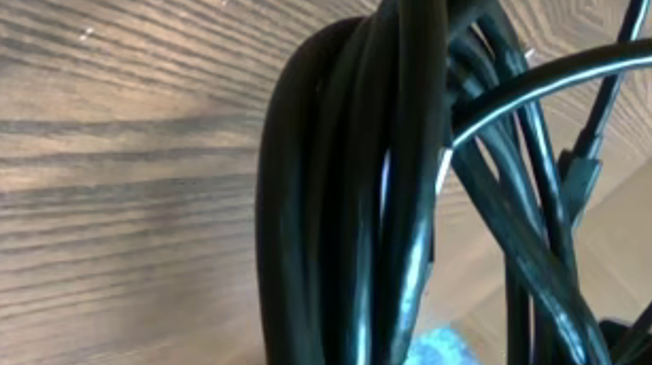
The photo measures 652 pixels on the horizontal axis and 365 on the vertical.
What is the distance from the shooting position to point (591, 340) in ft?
0.407

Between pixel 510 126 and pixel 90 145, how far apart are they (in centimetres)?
9.1

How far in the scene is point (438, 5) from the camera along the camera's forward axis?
8.3 cm

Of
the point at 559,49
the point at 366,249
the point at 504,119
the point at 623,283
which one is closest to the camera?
the point at 366,249

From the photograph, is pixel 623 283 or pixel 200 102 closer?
pixel 200 102

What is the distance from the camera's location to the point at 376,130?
0.081m

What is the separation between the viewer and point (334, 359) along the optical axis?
0.078 meters

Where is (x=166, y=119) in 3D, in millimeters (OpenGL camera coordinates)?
(-37, 15, -162)

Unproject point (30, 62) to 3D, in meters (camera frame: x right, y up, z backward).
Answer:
(-0.052, 0.021, -0.123)

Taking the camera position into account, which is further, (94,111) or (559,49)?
(559,49)

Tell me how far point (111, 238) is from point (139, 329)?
77mm

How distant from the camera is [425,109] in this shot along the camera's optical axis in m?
0.078

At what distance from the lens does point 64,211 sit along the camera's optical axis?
0.547ft

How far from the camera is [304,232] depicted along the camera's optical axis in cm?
8.0

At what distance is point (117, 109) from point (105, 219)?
4.3 centimetres

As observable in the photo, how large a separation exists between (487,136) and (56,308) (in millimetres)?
147

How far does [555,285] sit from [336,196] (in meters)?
0.054

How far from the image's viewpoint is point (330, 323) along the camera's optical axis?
7.9 centimetres

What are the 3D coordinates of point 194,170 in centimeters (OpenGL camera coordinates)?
(-3.5, 0.3, -18.8)

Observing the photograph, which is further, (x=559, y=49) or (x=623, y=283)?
(x=623, y=283)

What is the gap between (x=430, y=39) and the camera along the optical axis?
0.080 meters

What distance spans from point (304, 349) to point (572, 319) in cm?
6.4

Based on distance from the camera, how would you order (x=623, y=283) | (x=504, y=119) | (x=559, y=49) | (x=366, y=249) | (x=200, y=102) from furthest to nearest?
(x=623, y=283)
(x=559, y=49)
(x=200, y=102)
(x=504, y=119)
(x=366, y=249)
